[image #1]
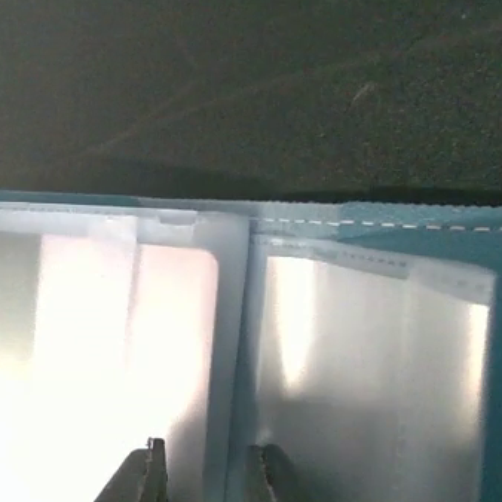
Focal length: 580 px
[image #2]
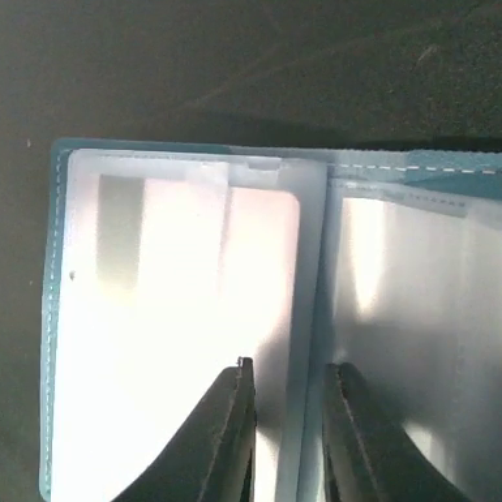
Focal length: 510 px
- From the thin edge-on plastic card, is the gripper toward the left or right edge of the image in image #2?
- Left
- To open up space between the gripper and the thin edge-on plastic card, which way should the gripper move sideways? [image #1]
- Left
